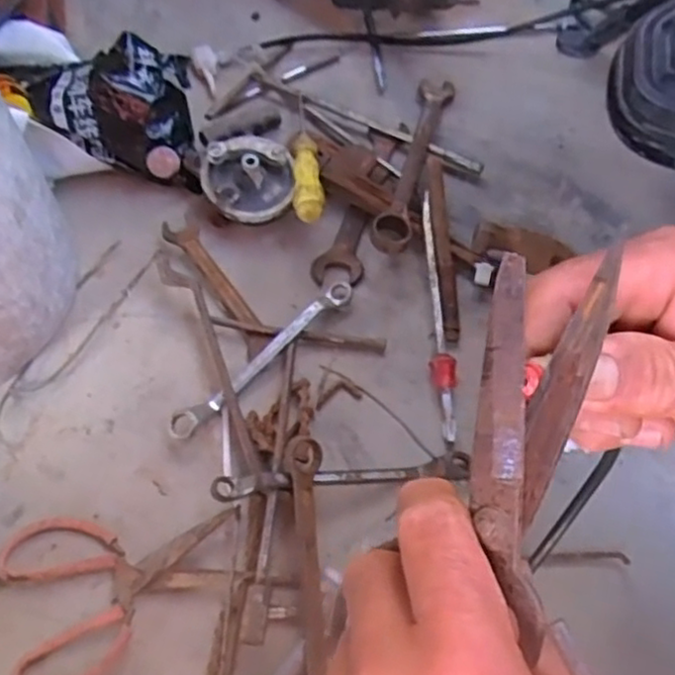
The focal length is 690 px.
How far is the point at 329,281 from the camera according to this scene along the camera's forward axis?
714 mm

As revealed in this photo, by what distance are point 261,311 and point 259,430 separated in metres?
0.126

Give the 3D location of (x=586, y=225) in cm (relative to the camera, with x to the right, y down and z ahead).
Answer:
(26.9, -12.1, 74.3)

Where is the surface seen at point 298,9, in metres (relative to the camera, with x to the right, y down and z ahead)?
(-0.053, -0.446, 0.934)

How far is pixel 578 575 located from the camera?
58.3 cm

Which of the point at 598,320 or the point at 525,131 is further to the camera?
the point at 525,131

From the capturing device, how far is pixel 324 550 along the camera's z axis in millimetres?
594

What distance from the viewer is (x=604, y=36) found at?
2.793 feet

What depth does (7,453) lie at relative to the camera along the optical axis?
2.067 feet

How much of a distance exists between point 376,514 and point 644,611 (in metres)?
0.236

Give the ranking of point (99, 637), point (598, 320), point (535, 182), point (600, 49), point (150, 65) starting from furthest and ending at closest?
1. point (600, 49)
2. point (535, 182)
3. point (150, 65)
4. point (99, 637)
5. point (598, 320)

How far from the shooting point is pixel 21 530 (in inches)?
23.26

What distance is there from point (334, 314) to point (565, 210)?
0.947 ft

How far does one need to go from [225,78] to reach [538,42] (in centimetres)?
40.9

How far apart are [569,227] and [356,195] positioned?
9.12 inches

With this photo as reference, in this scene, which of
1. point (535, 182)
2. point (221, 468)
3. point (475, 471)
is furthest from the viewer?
point (535, 182)

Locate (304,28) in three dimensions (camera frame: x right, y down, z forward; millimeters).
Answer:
(-43, -399, 887)

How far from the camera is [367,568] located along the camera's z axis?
0.227 m

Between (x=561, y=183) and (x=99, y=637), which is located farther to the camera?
(x=561, y=183)

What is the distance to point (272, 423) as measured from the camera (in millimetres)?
635

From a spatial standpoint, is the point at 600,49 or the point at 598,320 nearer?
the point at 598,320

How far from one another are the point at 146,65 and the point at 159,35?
0.242 meters

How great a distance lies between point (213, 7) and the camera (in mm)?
921
